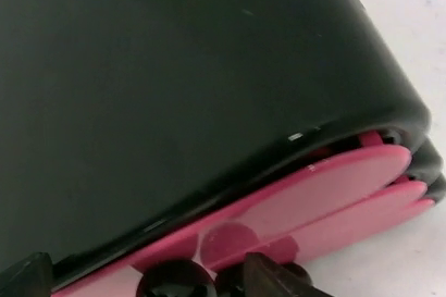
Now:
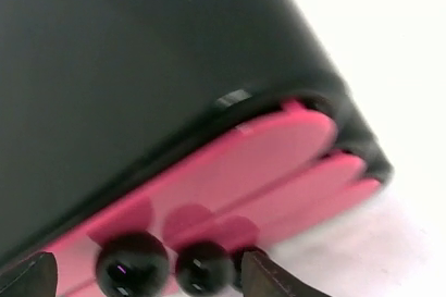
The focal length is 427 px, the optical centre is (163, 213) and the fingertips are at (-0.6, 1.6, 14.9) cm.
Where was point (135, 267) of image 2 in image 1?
out of view
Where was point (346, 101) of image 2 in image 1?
[425, 131]
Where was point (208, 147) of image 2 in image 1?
[271, 184]
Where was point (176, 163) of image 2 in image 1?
[234, 199]
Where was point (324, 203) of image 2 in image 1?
[375, 223]
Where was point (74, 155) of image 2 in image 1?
[118, 180]
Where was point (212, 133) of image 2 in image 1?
[278, 170]
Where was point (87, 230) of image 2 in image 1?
[131, 261]
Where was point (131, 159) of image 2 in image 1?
[185, 192]
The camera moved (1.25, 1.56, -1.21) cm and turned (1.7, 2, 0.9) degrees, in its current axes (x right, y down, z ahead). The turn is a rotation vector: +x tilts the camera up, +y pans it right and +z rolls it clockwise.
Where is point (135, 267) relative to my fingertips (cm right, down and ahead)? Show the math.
Same point in image 1: out of view, so can't triangulate
Estimated depth ≈ 16.6 cm
Right of the camera = (x − centre x) × depth / focal length = (135 − 163) × 16.6 / 427 = -1.1 cm
Down from the camera = (y − centre y) × depth / focal length = (267 − 213) × 16.6 / 427 = 2.1 cm
Offset = (right, down, depth) − fingertips = (-1.1, 2.1, 16.6) − (-0.6, 1.6, 14.9) = (-0.5, 0.5, 1.7) cm
Would the fingertips close on that exact spot? maybe
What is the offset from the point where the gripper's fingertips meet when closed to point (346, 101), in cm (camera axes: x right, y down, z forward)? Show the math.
Same point in image 1: (425, 131)
Lens distortion: small
Without the rotation = (425, 131) rotated by (-1.7, -2, -0.9) degrees = (402, 142)
Disparity in x = 402 − 346 = 56 px
Pixels from centre = 402 − 163 = 239 px
Depth = (focal length × move right − pixels from centre × move ahead) / disparity = (427 × 1.25 − 239 × (-1.21)) / 56 = (533.75 − (-289.19)) / 56 = 822.94 / 56 = 14.7 cm
Right of the camera = (x − centre x) × depth / focal length = (346 − 163) × 14.7 / 427 = 6.3 cm
Down from the camera = (y − centre y) × depth / focal length = (101 − 213) × 14.7 / 427 = -3.9 cm
Offset = (right, down, depth) − fingertips = (6.3, -3.9, 14.7) − (-0.6, 1.6, 14.9) = (6.9, -5.5, -0.2) cm
Would the fingertips close on that exact spot? no
